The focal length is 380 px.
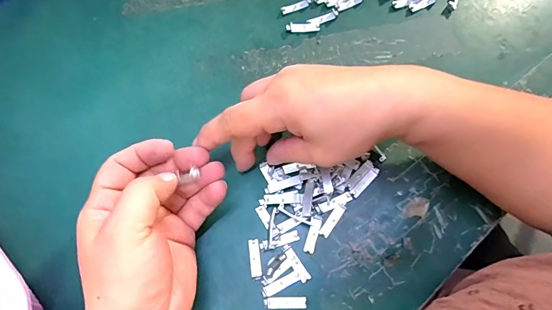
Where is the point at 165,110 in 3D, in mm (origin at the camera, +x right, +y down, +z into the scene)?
(-92, -37, 314)

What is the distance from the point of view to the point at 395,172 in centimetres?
29.5

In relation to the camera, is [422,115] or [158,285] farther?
[422,115]

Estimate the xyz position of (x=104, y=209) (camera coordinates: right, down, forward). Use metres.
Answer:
(-0.102, 0.032, 0.224)

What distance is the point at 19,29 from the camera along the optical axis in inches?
13.71

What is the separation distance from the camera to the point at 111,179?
237 millimetres

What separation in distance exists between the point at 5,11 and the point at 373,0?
34.6 cm

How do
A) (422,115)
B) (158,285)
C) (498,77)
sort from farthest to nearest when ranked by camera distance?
(498,77)
(422,115)
(158,285)

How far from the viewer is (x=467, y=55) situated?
33.3cm

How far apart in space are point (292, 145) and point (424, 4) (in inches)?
8.04

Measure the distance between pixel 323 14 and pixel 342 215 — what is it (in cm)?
18.6

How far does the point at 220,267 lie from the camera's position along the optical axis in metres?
0.27

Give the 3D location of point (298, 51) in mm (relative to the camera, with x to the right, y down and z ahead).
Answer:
(20, -92, 333)

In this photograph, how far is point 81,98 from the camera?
12.55 inches

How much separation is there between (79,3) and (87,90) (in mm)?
100

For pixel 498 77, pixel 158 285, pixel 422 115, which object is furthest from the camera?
pixel 498 77

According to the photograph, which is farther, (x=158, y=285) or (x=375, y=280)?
(x=375, y=280)

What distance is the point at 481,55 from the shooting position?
33.3cm

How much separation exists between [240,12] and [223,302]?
0.825 feet

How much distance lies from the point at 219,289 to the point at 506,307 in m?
0.17

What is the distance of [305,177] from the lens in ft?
0.94

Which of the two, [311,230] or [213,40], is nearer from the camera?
[311,230]

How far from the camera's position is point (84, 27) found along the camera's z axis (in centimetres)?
34.9
